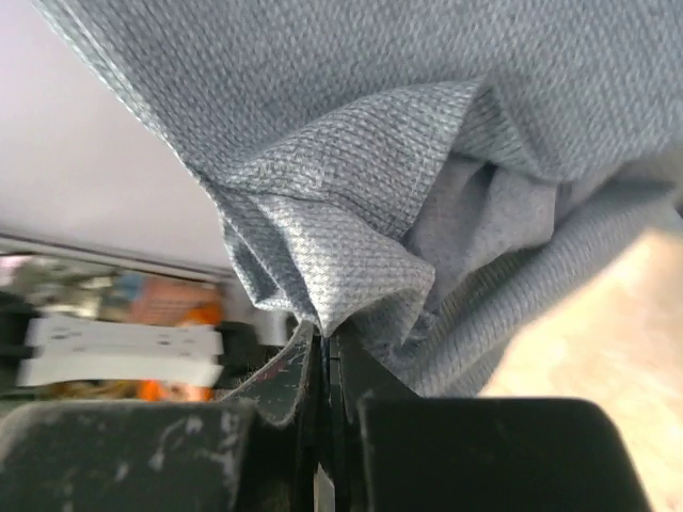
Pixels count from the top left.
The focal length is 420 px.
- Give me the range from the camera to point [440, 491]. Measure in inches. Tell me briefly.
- It's roughly 1.2 inches from the lens.
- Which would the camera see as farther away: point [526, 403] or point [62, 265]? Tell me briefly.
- point [62, 265]
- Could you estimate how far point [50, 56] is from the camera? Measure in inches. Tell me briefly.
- Roughly 18.6 inches from the viewpoint.
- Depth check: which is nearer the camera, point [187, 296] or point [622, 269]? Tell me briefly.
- Point [622, 269] is closest.
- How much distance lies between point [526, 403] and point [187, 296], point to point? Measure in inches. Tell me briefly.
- About 33.3 inches apart.
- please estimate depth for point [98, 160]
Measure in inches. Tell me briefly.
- 24.0 inches.
